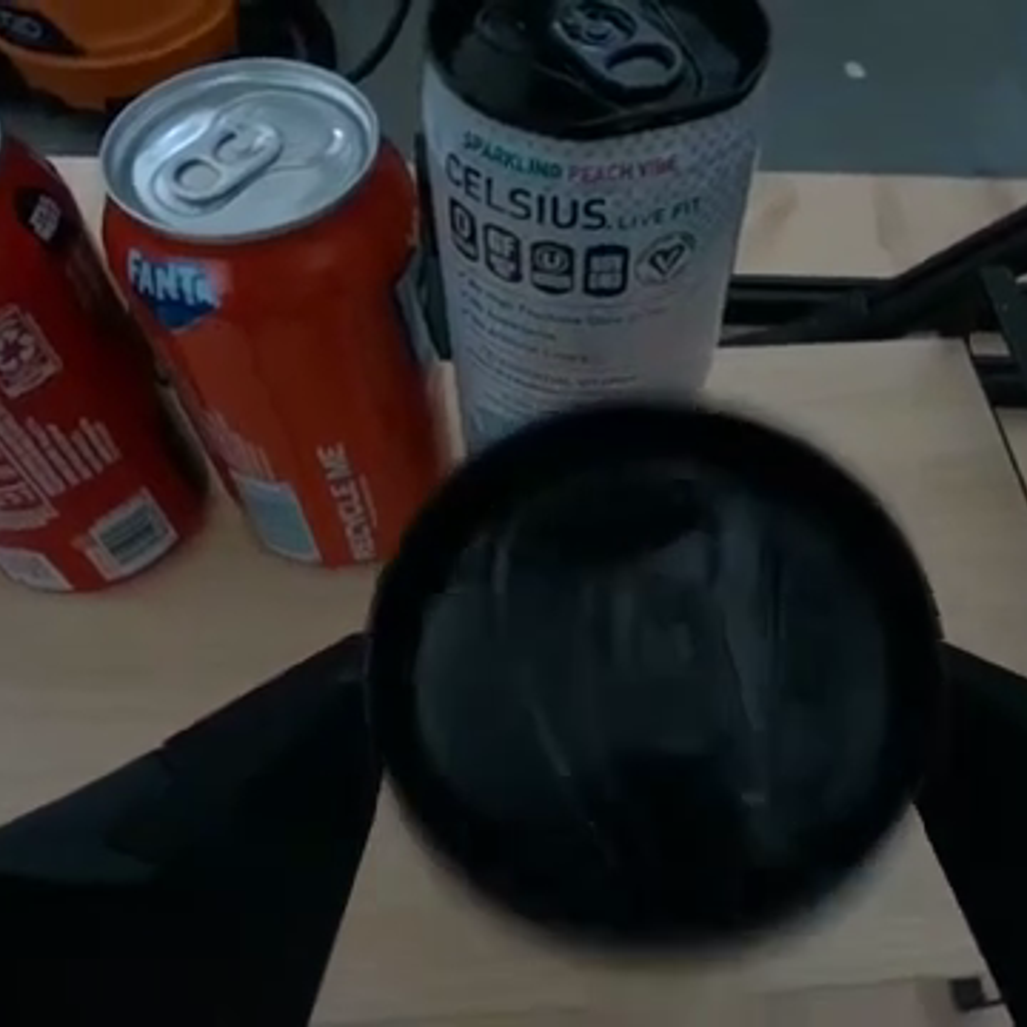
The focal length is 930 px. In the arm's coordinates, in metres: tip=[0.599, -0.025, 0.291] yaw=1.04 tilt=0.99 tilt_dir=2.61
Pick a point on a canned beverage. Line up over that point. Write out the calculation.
Canned beverage: at (646, 657)
Where the gripper would land: (650, 683)
Offset right in the picture ≈ -0.002 m
Offset up in the picture ≈ -0.008 m (as if seen from straight overhead; perspective puts the point's pixel above the landing spot)
Picture right, in the arm's axes = (cos(yaw), sin(yaw)) = (cos(1.04), sin(1.04)) = (0.506, 0.862)
Picture up, in the arm's axes = (-sin(yaw), cos(yaw)) = (-0.862, 0.506)
Move = offset right · picture right + offset up · picture up = -0.002 · (0.506, 0.862) + (-0.008) · (-0.862, 0.506) = (0.006, -0.006) m
Target = tip + move = (0.599, -0.025) + (0.006, -0.006) = (0.605, -0.031) m
Distance to move = √(0.006² + (-0.006)²) = 0.008 m
Already lined up (within 0.02 m)? 0.008 < 0.02, so yes
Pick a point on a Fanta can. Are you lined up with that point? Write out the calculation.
Fanta can: at (289, 286)
Where the gripper would land: (650, 683)
Offset right in the picture ≈ -0.063 m
Offset up in the picture ≈ 0.092 m
Picture right, in the arm's axes = (cos(yaw), sin(yaw)) = (cos(1.04), sin(1.04)) = (0.506, 0.862)
Picture up, in the arm's axes = (-sin(yaw), cos(yaw)) = (-0.862, 0.506)
Move = offset right · picture right + offset up · picture up = -0.063 · (0.506, 0.862) + 0.092 · (-0.862, 0.506) = (-0.111, -0.008) m
Target = tip + move = (0.599, -0.025) + (-0.111, -0.008) = (0.488, -0.033) m
Distance to move = √((-0.111)² + (-0.008)²) = 0.111 m
Lined up (within 0.02 m)? 0.111 ≥ 0.02, so no
